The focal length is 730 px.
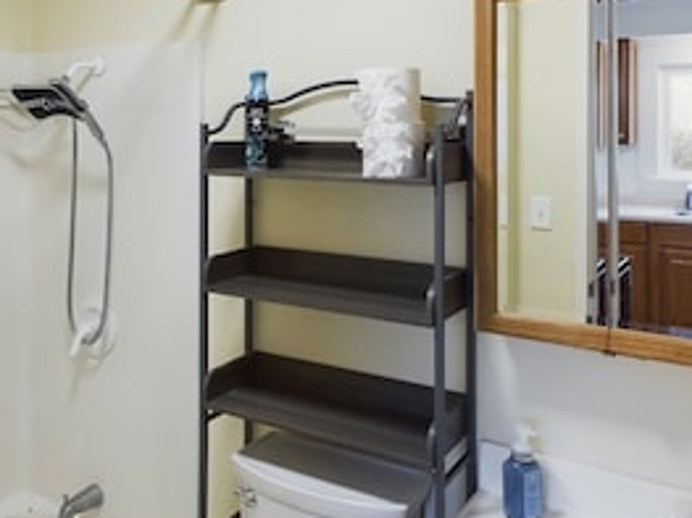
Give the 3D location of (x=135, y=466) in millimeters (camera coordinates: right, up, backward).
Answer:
(-660, -618, -2304)

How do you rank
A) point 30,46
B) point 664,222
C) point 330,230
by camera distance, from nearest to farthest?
point 664,222, point 330,230, point 30,46

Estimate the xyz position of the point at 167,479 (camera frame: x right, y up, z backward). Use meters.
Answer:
(-0.55, -0.64, -2.25)

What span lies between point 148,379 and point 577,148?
1.41m

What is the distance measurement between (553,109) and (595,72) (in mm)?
112

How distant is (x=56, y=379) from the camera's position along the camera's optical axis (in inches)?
95.9

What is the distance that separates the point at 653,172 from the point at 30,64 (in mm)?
1925

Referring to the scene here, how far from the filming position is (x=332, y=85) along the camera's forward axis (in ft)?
5.97

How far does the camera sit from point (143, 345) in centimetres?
224

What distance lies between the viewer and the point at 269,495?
1.82 metres

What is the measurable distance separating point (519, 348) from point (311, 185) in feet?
2.08

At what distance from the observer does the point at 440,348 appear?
155 centimetres

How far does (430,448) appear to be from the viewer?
5.46 feet

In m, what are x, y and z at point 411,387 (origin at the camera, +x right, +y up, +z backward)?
(0.15, -0.29, -1.87)

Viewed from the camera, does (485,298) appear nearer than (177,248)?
Yes

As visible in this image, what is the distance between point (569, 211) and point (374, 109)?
466mm

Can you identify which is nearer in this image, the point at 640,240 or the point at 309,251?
the point at 640,240

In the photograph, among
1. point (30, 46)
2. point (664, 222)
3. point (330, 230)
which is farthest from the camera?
point (30, 46)

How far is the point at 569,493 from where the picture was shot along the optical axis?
1.73 metres

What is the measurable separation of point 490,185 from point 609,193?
0.77ft

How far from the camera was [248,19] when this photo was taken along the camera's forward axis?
1.91m

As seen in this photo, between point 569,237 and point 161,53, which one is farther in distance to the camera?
point 161,53

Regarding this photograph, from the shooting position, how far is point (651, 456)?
166 centimetres
